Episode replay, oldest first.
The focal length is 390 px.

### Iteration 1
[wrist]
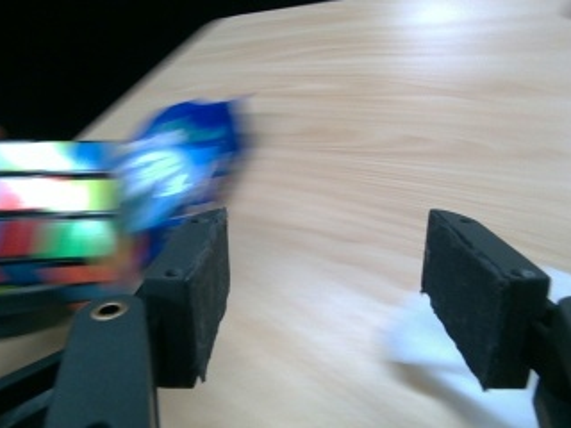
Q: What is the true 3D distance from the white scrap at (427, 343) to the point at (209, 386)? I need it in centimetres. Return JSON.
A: {"value_cm": 11.8}
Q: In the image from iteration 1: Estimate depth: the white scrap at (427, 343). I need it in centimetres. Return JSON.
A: {"value_cm": 18.1}

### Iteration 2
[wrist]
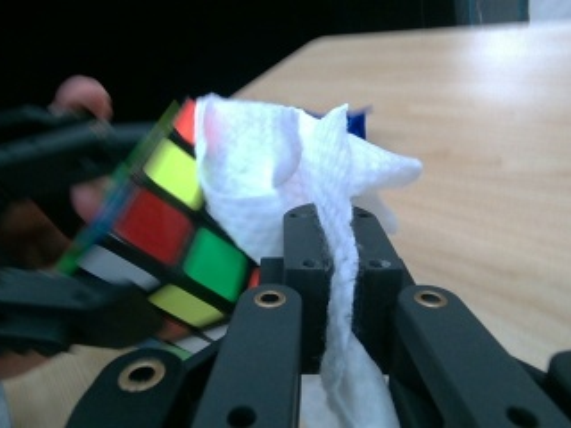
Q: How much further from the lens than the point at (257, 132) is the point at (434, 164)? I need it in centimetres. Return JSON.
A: {"value_cm": 18.9}
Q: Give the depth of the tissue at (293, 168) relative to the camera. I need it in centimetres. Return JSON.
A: {"value_cm": 10.9}
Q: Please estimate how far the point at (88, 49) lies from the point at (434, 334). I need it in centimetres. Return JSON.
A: {"value_cm": 101.1}

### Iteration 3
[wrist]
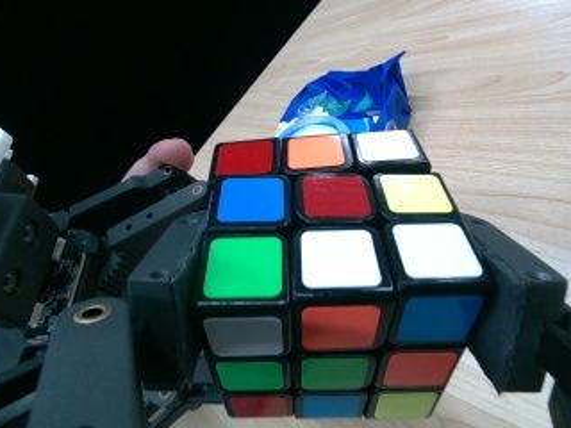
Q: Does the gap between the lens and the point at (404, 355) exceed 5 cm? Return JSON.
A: {"value": true}
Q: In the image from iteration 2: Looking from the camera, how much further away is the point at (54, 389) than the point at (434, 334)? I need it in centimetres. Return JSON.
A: {"value_cm": 21.2}
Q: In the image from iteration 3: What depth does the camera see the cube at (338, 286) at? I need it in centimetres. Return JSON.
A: {"value_cm": 7.6}

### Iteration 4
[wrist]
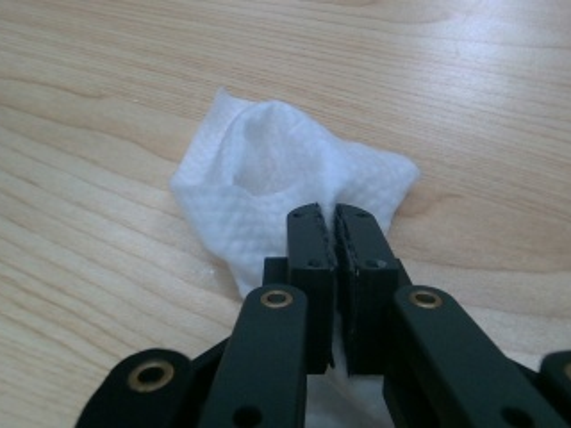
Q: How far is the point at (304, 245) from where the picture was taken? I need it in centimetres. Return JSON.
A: {"value_cm": 8.2}
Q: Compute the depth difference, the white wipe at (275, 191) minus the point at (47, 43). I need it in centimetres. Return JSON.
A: {"value_cm": -6.6}
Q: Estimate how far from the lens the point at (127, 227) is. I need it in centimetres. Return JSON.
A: {"value_cm": 12.5}
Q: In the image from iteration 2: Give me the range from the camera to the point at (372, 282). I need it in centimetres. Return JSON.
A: {"value_cm": 7.5}
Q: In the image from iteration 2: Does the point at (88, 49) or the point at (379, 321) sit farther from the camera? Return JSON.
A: {"value": "point at (88, 49)"}
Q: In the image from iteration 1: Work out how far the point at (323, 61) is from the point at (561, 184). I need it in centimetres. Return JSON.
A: {"value_cm": 27.4}
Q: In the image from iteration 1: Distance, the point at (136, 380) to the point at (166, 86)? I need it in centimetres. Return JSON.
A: {"value_cm": 55.6}
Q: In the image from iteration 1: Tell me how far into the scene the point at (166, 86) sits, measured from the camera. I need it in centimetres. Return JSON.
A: {"value_cm": 55.0}
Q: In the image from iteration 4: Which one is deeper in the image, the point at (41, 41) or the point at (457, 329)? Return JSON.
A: {"value": "point at (41, 41)"}
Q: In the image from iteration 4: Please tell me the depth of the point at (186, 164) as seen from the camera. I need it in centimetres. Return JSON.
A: {"value_cm": 11.9}
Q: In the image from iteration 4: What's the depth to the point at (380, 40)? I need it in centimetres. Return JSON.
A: {"value_cm": 16.4}
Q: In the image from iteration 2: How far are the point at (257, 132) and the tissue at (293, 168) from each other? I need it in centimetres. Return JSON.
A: {"value_cm": 1.6}
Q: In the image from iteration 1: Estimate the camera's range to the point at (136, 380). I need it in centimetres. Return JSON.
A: {"value_cm": 5.3}
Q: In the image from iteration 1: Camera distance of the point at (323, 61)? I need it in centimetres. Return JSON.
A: {"value_cm": 41.1}
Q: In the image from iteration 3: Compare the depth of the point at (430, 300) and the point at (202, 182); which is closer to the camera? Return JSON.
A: {"value": "point at (430, 300)"}
